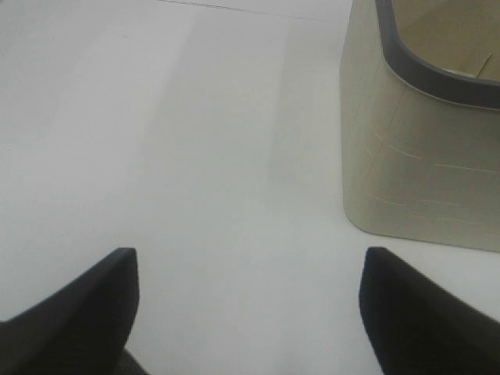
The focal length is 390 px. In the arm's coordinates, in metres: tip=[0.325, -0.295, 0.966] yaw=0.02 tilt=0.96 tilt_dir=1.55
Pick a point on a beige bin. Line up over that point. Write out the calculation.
Beige bin: pixel (426, 149)
Going straight down, the gripper lands: below the picture
Error right in the picture ≈ 0.143 m
Error up in the picture ≈ 0.139 m
Picture right, in the arm's axes = (cos(yaw), sin(yaw)) = (cos(0.02), sin(0.02)) = (1.000, 0.020)
Picture up, in the arm's axes = (-sin(yaw), cos(yaw)) = (-0.020, 1.000)
Move = error right × picture right + error up × picture up = 0.143 × (1.000, 0.020) + 0.139 × (-0.020, 1.000) = (0.140, 0.142) m
Goal = tip + move = (0.325, -0.295) + (0.140, 0.142) = (0.465, -0.153) m
Distance to move = √(0.140² + 0.142²) = 0.199 m
Lined up to begin with (within 0.02 m)? 0.199 ≥ 0.02, so no
